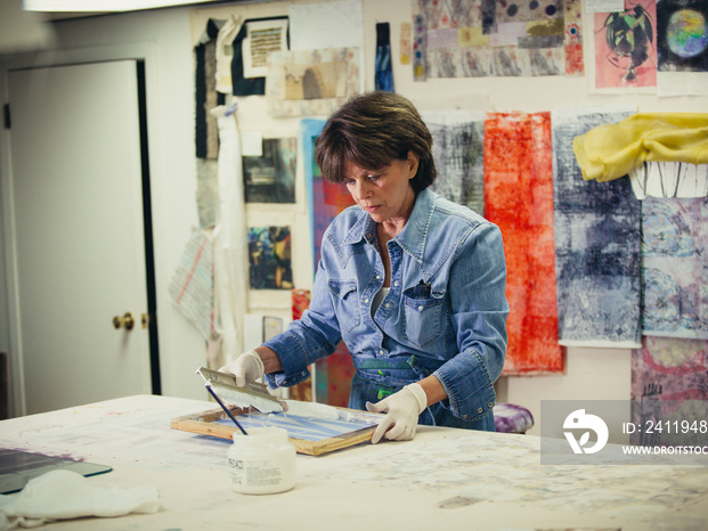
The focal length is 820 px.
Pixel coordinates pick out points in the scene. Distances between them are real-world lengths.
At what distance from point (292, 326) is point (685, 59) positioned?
1756 millimetres

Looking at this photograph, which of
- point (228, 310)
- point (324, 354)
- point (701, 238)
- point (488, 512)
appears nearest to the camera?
point (488, 512)

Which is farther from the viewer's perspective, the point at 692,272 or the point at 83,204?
the point at 83,204

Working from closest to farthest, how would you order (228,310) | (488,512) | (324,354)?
1. (488,512)
2. (324,354)
3. (228,310)

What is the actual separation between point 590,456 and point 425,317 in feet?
1.69

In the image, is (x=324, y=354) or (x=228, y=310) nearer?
(x=324, y=354)

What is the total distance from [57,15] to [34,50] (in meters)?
0.22

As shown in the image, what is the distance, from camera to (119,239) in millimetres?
4025

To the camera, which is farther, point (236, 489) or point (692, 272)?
point (692, 272)

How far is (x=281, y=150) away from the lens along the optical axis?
369 cm

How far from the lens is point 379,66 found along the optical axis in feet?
11.3

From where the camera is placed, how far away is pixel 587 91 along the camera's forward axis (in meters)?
3.09

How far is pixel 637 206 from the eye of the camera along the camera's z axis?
3.00 m

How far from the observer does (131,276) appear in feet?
13.2

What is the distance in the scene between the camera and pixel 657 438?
3.08 m

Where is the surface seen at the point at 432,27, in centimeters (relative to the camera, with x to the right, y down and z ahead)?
(32, -97, 333)

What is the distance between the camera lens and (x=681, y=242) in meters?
2.95

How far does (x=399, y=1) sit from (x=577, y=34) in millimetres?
754

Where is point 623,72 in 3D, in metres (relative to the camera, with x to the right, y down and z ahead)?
(1.00, -0.72, 3.02)

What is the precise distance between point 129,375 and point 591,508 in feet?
10.1

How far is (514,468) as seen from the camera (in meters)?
1.60

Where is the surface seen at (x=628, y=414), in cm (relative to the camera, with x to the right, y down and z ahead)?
(104, 56, 308)

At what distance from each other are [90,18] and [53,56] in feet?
0.98
